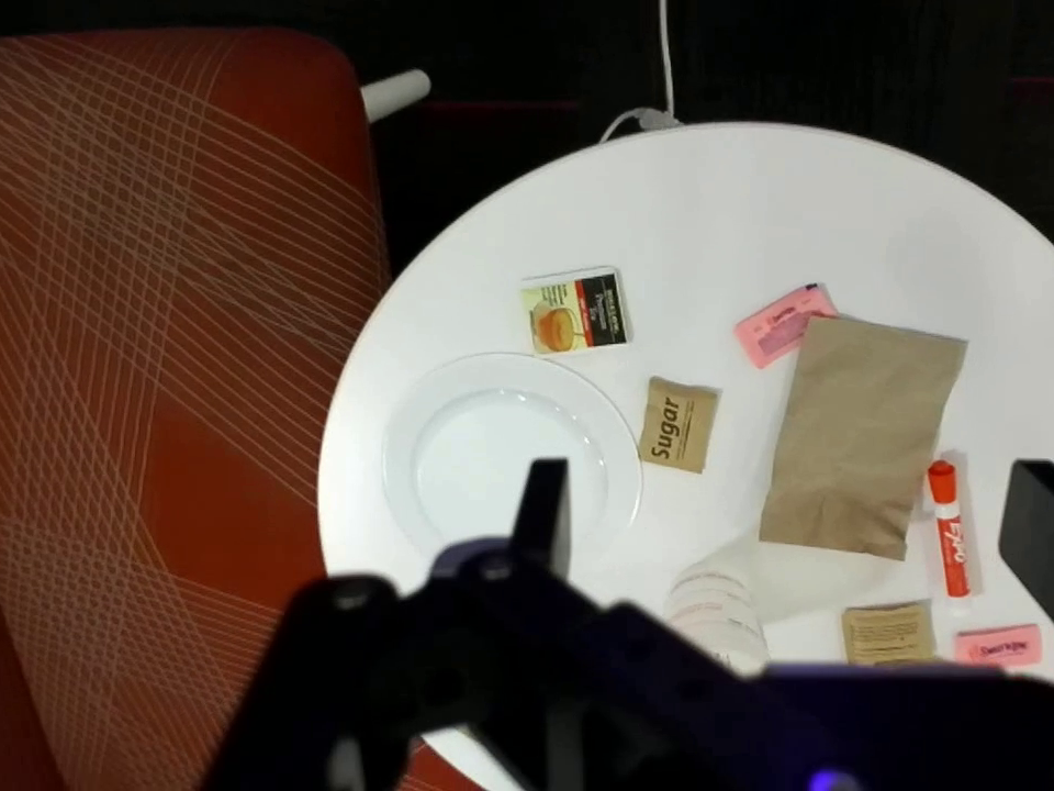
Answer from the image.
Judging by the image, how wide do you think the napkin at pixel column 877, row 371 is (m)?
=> 0.105 m
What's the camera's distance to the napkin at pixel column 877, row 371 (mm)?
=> That's 531 mm.
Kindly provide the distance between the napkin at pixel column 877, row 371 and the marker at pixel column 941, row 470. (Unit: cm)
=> I'd say 8.4 cm.
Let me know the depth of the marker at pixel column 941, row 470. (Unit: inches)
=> 21.5 in or so.
